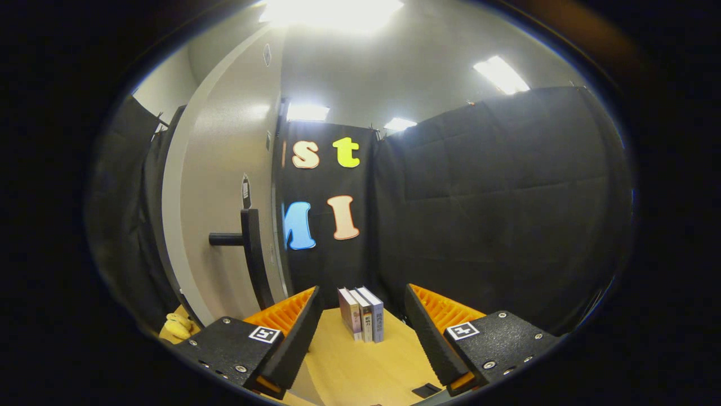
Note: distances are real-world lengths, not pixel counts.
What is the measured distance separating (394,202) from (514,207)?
709mm

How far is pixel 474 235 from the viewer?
73.9cm

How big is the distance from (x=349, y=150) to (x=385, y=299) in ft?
3.931

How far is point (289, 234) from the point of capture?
0.994 m

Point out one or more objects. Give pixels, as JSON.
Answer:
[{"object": "wooden table", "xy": [350, 366]}, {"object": "grey cabinet door", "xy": [225, 197]}]

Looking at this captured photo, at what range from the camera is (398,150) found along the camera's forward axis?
45.20 inches

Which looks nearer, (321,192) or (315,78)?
(321,192)

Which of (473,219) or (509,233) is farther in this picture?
(473,219)

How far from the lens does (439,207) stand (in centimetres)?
90.4

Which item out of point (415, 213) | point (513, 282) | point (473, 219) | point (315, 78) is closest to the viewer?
point (513, 282)

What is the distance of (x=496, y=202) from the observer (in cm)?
66.2

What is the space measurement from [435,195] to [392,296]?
2.477 ft

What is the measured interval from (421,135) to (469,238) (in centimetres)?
73.8

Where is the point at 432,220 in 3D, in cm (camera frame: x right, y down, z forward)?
(35.4, 6.3, 92.7)

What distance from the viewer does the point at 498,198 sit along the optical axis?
656mm

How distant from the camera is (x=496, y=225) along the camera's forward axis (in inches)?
25.69

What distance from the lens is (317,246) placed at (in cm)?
105.4

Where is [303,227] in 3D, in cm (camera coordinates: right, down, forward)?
(-36.2, 11.6, 103.7)
